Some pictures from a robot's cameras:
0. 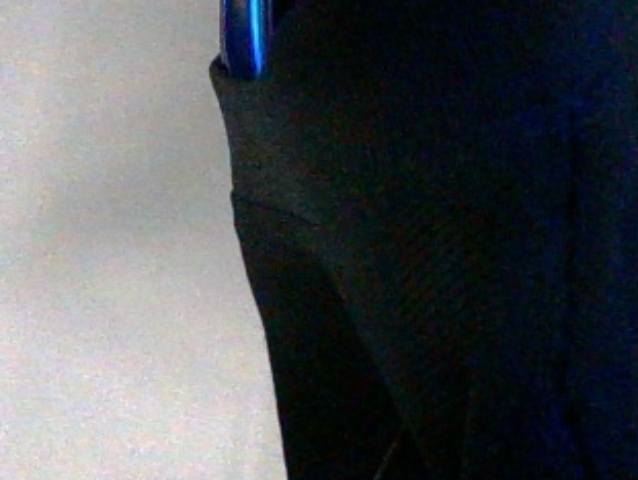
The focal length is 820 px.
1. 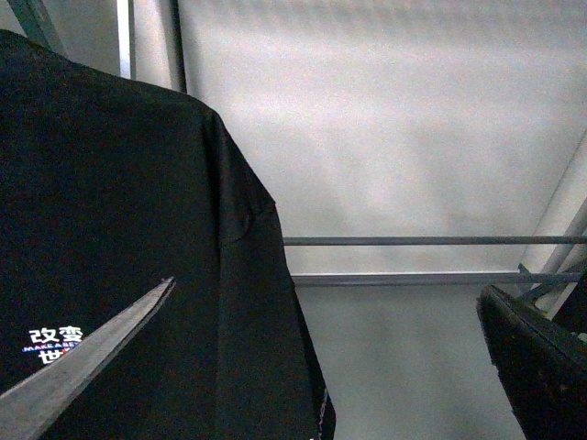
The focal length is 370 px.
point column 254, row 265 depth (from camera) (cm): 27
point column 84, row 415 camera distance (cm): 6
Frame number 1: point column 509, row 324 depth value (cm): 9
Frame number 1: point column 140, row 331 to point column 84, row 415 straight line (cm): 2
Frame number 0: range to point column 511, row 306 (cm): 7
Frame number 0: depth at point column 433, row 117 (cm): 7
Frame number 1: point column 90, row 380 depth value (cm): 6
